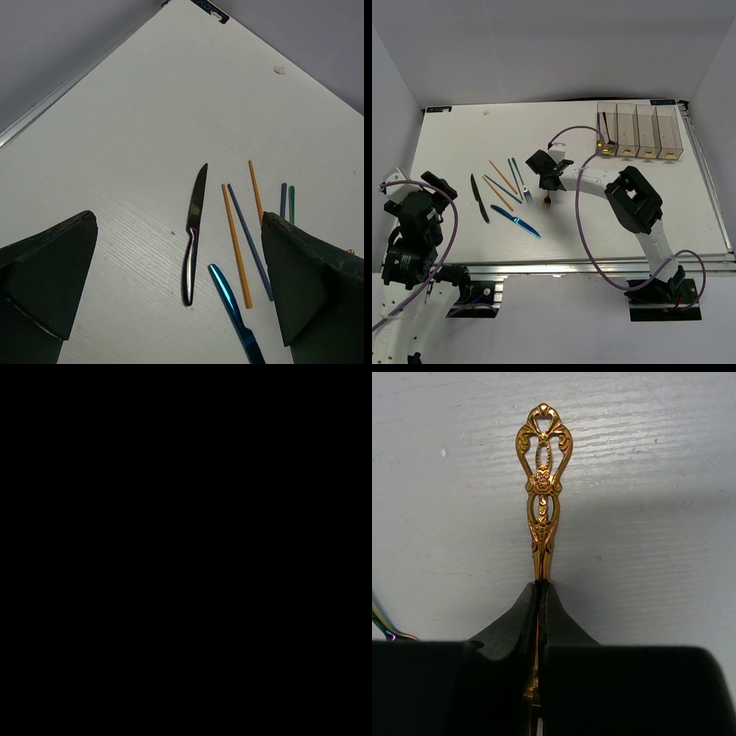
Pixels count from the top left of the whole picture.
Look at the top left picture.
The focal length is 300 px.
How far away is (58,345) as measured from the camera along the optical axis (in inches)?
4.25

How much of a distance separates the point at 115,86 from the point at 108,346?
379 mm

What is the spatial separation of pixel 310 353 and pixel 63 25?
49.1 centimetres

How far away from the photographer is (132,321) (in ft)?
1.20

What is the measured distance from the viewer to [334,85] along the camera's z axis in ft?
2.14

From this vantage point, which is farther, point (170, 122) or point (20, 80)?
point (170, 122)

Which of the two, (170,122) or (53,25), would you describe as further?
(170,122)

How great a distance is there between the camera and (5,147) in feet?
1.32

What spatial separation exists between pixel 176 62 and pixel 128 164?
0.760 feet

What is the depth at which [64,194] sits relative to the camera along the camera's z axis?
401 millimetres

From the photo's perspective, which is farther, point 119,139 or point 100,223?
point 119,139

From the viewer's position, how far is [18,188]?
38.6 centimetres

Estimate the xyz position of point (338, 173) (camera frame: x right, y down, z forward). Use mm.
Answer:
(305, -17, 571)

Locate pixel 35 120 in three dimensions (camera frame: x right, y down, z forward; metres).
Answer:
(-0.212, -0.090, 0.434)

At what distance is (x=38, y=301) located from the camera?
9.4cm

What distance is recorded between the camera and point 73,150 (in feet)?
1.41

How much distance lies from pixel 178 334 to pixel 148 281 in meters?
0.08
